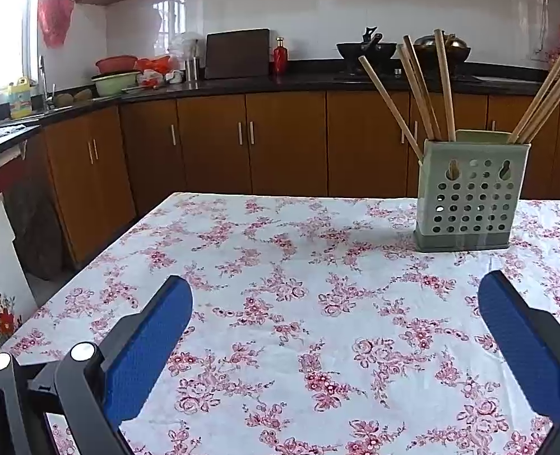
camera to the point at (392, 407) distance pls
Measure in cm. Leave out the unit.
22.4
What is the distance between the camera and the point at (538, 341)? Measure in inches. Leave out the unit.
2.6
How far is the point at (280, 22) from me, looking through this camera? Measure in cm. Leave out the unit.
185.2
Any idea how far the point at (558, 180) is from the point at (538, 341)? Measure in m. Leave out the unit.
1.897
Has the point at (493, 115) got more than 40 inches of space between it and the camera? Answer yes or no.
yes
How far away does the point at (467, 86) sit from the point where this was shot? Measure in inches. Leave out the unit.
50.7
